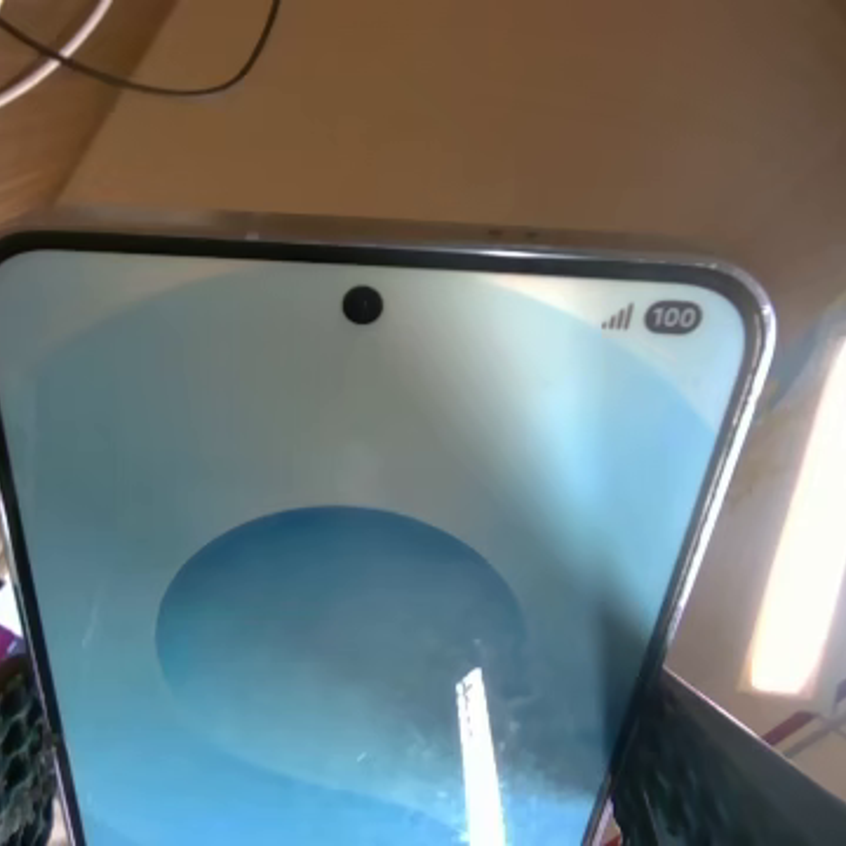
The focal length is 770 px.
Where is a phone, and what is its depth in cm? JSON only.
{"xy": [367, 433], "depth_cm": 7.1}
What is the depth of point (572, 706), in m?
0.09
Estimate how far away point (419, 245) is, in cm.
6.4
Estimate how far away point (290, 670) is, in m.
0.08
